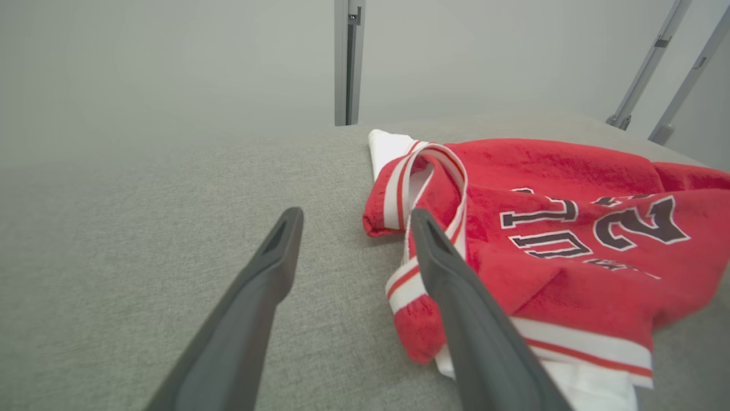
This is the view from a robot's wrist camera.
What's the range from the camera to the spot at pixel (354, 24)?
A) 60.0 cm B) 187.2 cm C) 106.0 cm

A

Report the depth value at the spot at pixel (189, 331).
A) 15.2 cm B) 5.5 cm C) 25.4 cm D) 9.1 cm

A

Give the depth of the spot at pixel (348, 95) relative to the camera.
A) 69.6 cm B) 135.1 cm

A

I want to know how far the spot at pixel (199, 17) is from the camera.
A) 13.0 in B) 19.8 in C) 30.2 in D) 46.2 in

B

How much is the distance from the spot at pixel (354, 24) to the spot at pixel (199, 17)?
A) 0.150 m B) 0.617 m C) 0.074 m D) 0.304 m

D

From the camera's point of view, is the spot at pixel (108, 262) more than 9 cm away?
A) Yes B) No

A

